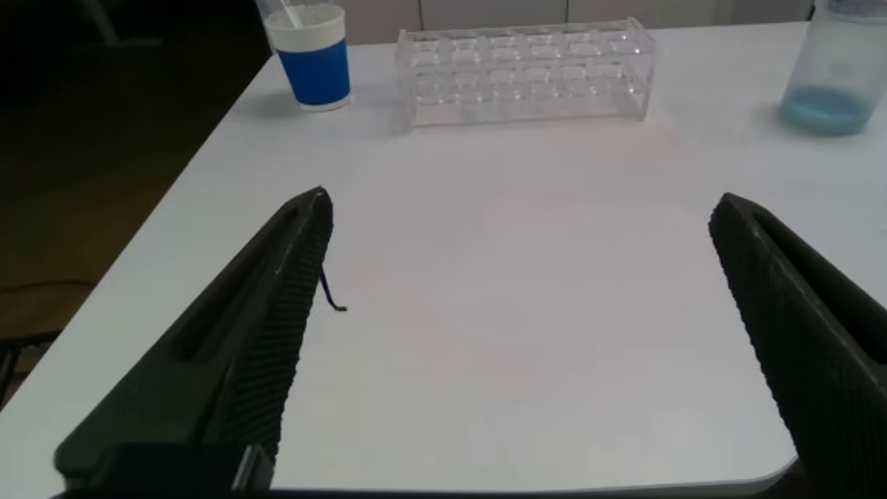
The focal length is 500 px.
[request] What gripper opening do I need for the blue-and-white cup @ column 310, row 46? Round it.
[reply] 6 centimetres
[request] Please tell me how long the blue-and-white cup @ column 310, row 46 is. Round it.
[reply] 11 centimetres
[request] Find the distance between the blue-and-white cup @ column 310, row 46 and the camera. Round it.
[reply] 48 centimetres
